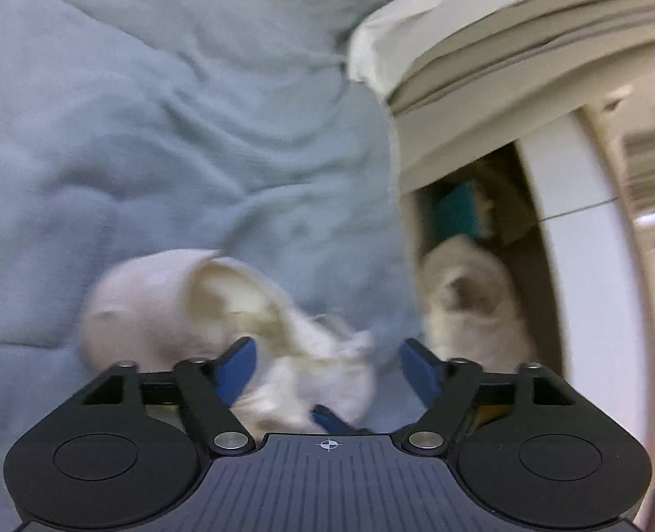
<question>Is the spot at pixel <338, 292> nearer the camera than the spot at pixel <398, 110>, or is it the reverse?</question>
<answer>the spot at pixel <338, 292></answer>
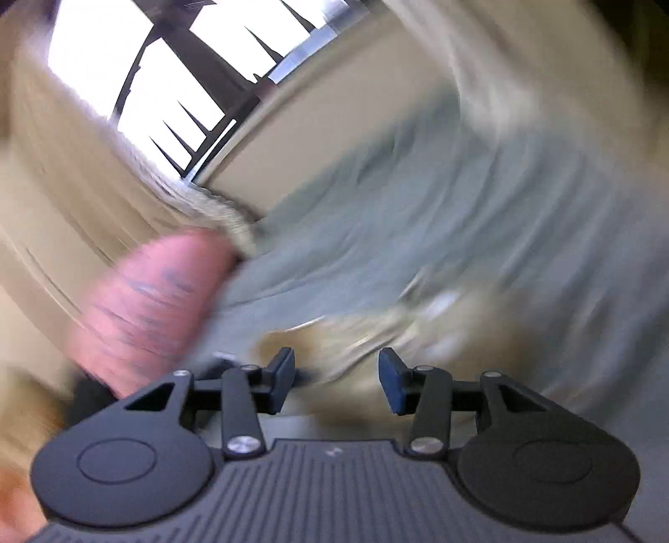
<question>Is the spot at pixel <68, 282> nearer the camera than the spot at pixel <250, 294>, or is it the reverse?</question>
<answer>the spot at pixel <250, 294></answer>
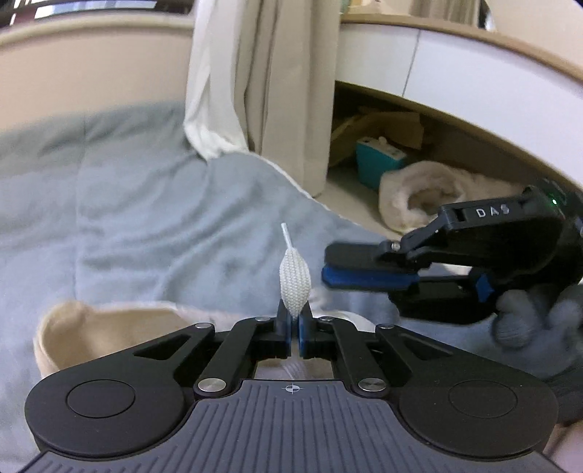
<question>Is the spot at pixel <203, 406> nearer the camera than the spot at pixel <345, 335>, or is it the reverse?</question>
<answer>the spot at pixel <203, 406></answer>
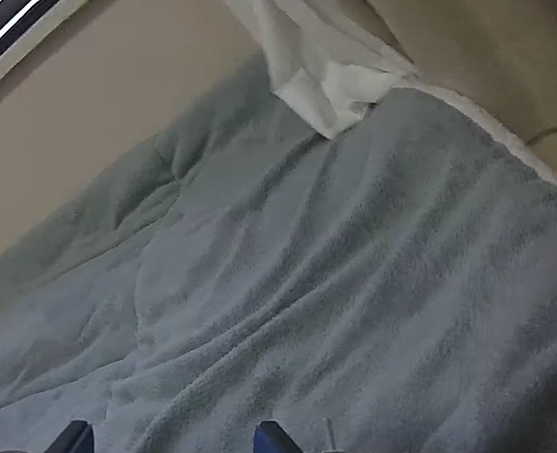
<question>Is the spot at pixel <391, 394> nearer the camera than the spot at pixel <201, 131>, or is it the reverse?</question>
<answer>the spot at pixel <391, 394></answer>
